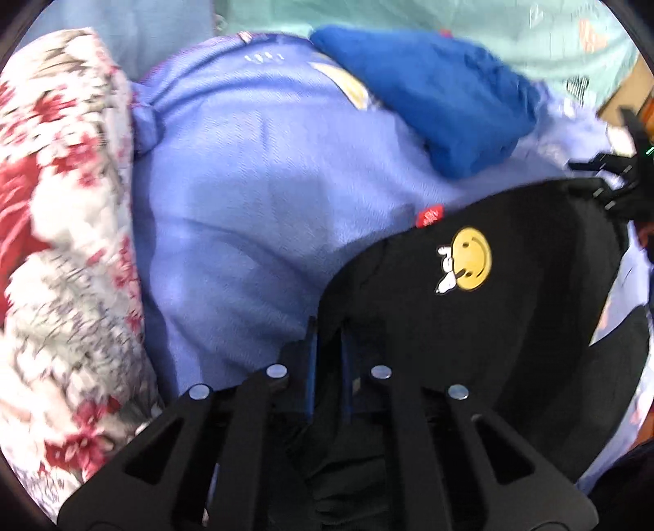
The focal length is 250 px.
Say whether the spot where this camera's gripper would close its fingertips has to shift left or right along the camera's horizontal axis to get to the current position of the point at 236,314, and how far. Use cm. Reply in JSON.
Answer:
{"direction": "left", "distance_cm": 4.2}

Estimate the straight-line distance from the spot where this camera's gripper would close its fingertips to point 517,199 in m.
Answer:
0.154

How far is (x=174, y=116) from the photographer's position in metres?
0.122

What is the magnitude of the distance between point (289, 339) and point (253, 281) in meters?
0.032

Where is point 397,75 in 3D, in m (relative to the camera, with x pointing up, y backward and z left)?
(0.110, -0.116, -0.043)

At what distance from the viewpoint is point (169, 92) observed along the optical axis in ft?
0.390

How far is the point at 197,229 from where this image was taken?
117 mm

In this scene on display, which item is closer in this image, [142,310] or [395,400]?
[395,400]

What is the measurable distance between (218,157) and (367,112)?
9.1cm

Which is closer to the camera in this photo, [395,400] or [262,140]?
[395,400]

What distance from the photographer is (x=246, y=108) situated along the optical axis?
126 mm

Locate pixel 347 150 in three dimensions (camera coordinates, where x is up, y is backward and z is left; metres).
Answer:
(0.059, -0.126, -0.012)

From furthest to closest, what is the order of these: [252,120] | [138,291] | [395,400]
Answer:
1. [252,120]
2. [138,291]
3. [395,400]

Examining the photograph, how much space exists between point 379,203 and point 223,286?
0.089m

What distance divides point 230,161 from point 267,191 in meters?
0.029

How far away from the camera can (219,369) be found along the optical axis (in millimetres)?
108

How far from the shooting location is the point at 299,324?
0.381 ft

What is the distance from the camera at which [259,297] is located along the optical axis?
0.115 meters

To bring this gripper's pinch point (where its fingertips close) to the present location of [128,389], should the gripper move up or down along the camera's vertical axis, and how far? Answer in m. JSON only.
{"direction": "down", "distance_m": 0.022}

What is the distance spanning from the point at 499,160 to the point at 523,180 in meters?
0.035

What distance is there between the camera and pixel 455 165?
0.404 feet

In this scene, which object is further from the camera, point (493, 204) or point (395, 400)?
point (493, 204)

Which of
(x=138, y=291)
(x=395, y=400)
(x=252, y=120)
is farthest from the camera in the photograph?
(x=252, y=120)

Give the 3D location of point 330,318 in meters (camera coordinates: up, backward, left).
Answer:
(-0.024, -0.105, -0.003)

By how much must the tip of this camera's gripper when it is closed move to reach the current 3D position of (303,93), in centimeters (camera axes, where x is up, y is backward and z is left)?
(13.9, -0.1, 1.3)

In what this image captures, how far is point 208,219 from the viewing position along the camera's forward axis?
0.118 meters

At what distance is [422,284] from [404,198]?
4.7cm
